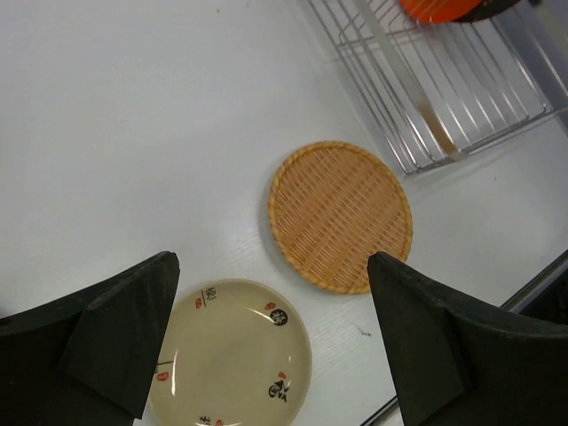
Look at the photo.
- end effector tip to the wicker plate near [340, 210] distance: 26.0 centimeters.
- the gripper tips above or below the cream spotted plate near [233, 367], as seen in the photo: Above.
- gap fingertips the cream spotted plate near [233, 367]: 21.8 centimeters.
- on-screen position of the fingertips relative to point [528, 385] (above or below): Above.
